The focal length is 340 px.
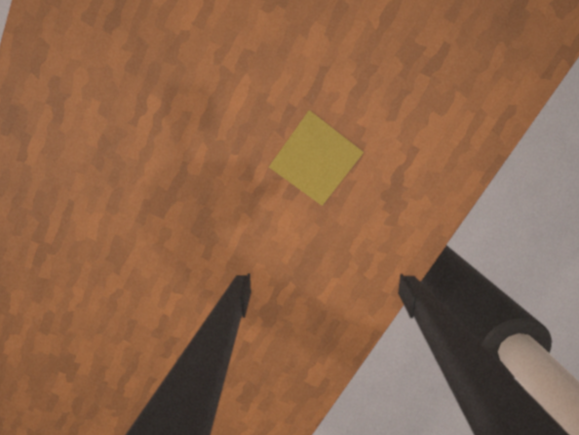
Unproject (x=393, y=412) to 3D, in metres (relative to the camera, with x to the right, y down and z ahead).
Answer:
(0.448, 0.839, 1.454)

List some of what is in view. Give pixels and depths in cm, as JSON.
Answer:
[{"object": "tile", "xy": [316, 158], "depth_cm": 38.2}]

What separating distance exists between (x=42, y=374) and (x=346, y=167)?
19.51 inches

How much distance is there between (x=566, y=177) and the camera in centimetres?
116.2

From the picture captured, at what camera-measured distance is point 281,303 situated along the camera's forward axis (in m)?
0.436

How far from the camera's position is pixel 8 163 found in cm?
39.2

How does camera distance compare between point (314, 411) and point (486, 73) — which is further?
point (314, 411)

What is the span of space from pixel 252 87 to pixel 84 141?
199 millimetres

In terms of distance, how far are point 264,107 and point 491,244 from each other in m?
1.181

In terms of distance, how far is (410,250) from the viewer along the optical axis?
413mm

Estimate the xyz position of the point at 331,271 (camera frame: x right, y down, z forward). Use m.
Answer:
(0.053, 0.068, 0.422)

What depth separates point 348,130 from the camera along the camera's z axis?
0.375 m

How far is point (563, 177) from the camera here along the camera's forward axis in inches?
45.81

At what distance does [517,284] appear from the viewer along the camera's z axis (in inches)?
50.32

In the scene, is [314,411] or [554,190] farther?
[554,190]

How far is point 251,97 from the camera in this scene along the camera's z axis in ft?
1.204

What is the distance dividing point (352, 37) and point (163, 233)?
306 millimetres

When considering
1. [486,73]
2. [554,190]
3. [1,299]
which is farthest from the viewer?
[554,190]
